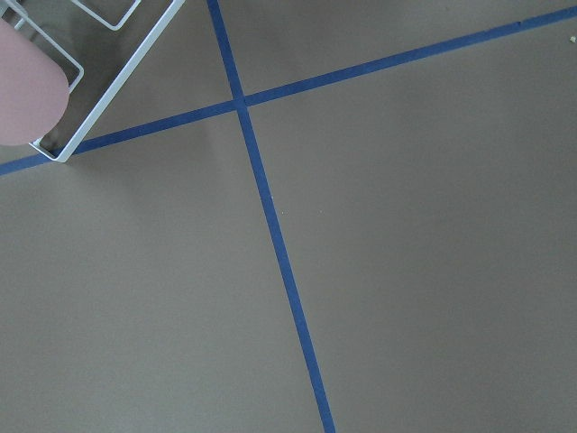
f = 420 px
**how far away is the point at (375,84) from the point at (107,48)
In mm, please. Answer in a sentence.**
As the crow flies, the point at (107,48) to the point at (375,84) is 244 mm.

**how far away is the point at (485,251) from the point at (226,245)
In mm, please. Answer in a sentence.**
As the crow flies, the point at (226,245) to the point at (485,251) is 236 mm.

**how far away is the point at (233,168) from the point at (352,75)
In mm, please. Answer in a sentence.**
As the crow flies, the point at (352,75) to the point at (233,168) is 137 mm.

**What depth would a depth sensor at the camera report for the point at (485,251) (mm)? Answer in a sentence.**
The point at (485,251) sits 383 mm from the camera.

**Estimate the distance between the camera and the point at (107,48). In mm, please. Answer in a sentence.**
The point at (107,48) is at a depth of 377 mm.

